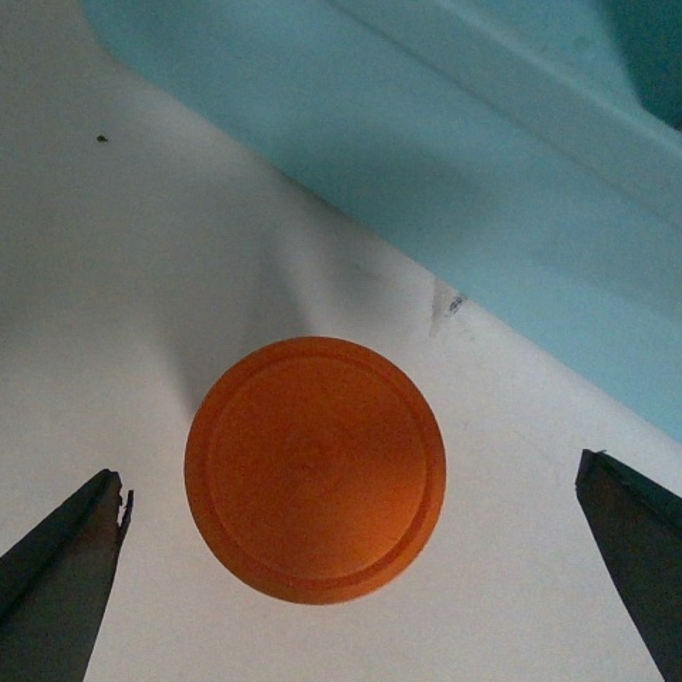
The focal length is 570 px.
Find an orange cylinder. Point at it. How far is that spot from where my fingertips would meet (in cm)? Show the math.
Where the fingertips would meet: pixel (326, 474), depth: about 10.0 cm
Orange cylinder: pixel (314, 471), depth: about 9.9 cm
Forward = object depth - fingertip depth = 9.9 - 10.0 = -0.1 cm
Right of the fingertips: about -0.2 cm
Down from the fingertips: about -0.1 cm
Total distance = sqrt(forward^2 + right^2 + down^2) = sqrt((-0.1)^2 + (-0.2)^2 + (-0.1)^2) = 0.2 cm
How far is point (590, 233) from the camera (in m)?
0.125
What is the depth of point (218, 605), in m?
0.169
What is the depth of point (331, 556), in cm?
9.7
